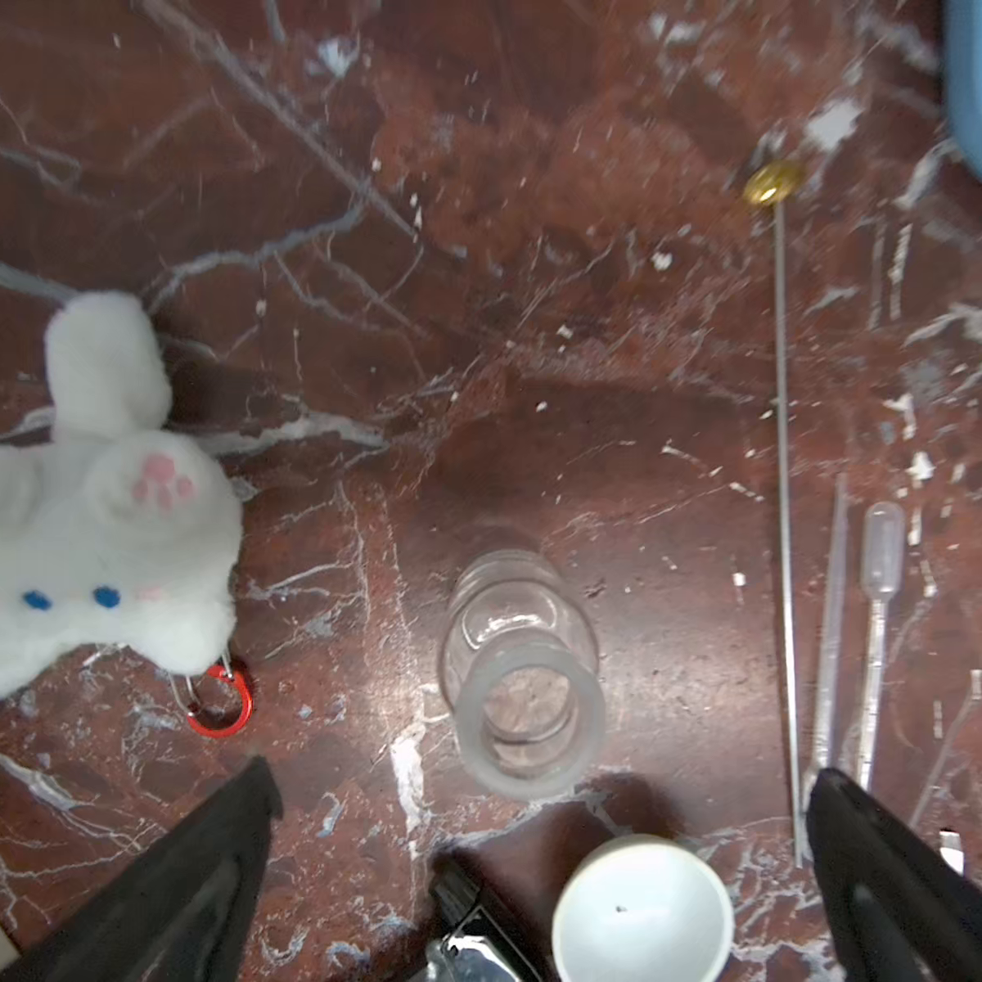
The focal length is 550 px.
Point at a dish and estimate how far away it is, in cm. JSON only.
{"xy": [637, 911], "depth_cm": 21.3}
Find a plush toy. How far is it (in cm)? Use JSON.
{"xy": [78, 527], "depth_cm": 14.2}
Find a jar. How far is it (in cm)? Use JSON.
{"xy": [520, 664], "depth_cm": 12.4}
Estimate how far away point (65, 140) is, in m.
0.17
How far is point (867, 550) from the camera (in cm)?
21.2
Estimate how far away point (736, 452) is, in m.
0.21
